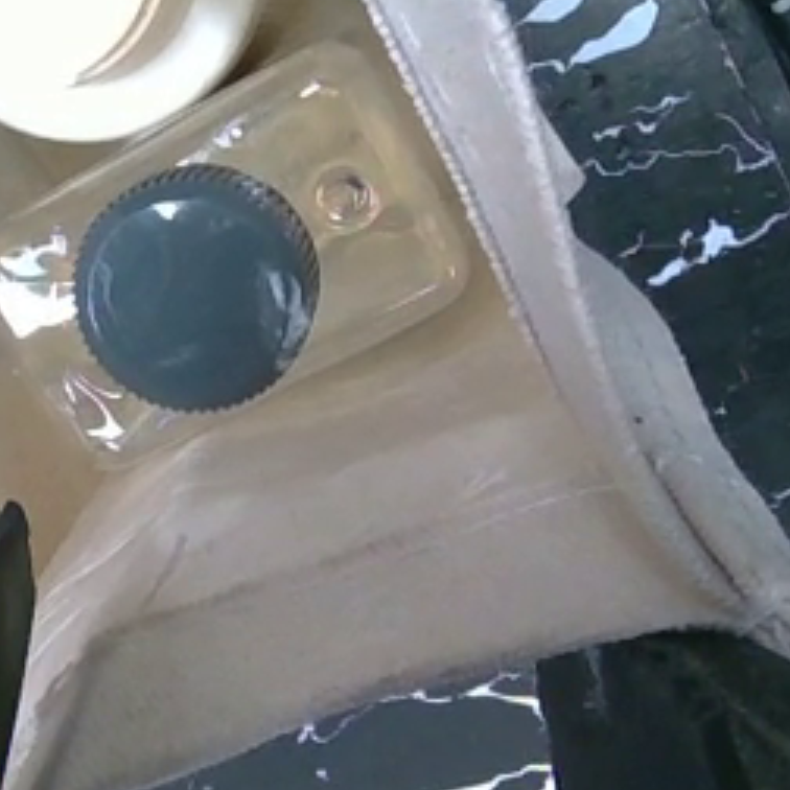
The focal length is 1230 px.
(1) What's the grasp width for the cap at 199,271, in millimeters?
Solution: About 35 millimeters
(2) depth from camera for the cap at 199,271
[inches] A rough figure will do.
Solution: About 7 inches
